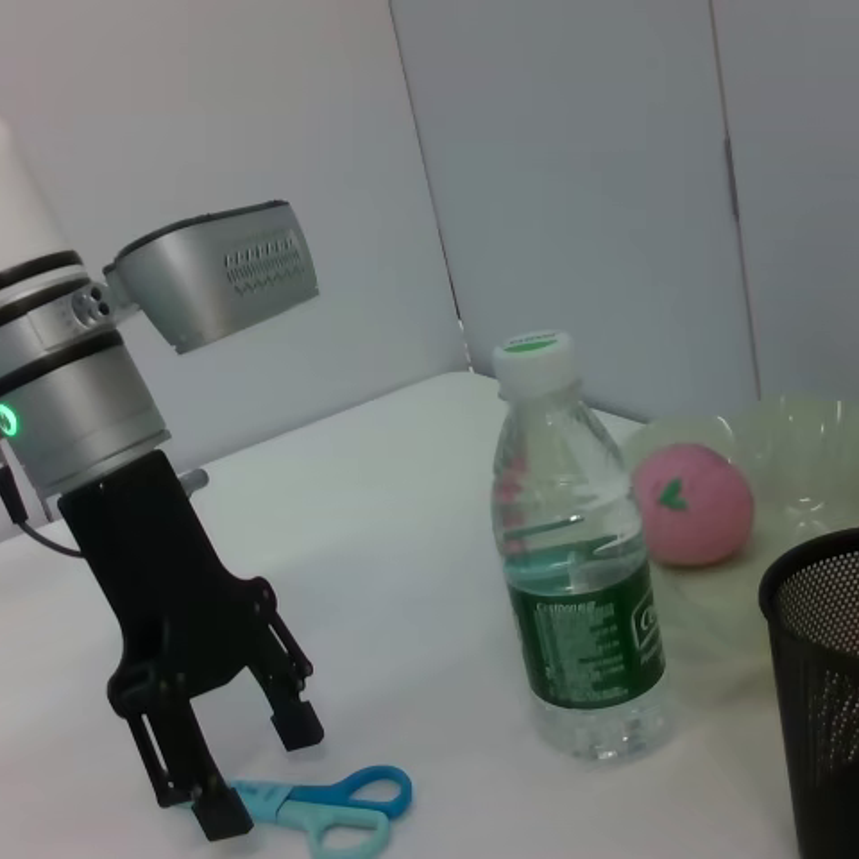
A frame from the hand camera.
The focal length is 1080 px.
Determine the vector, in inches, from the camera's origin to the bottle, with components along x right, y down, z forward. (2.3, 2.2, 16.7)
